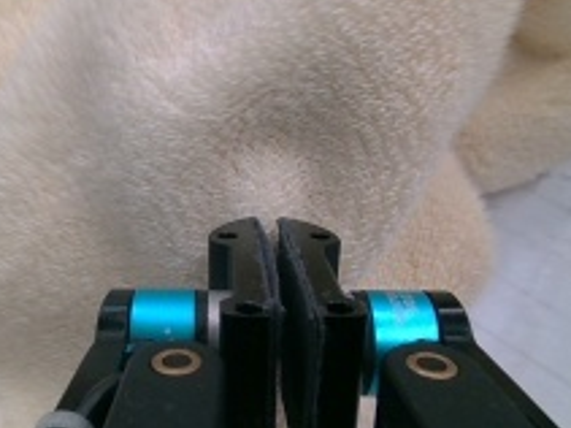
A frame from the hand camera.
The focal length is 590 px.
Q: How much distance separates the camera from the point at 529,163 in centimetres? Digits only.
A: 20.0
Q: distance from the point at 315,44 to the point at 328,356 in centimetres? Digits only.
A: 6.8
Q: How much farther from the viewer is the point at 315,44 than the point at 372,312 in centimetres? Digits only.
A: 3.8
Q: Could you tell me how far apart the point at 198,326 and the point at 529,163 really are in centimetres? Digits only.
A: 15.1
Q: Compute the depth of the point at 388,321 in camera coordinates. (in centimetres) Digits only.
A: 8.3
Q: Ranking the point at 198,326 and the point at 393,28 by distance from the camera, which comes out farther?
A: point at 393,28
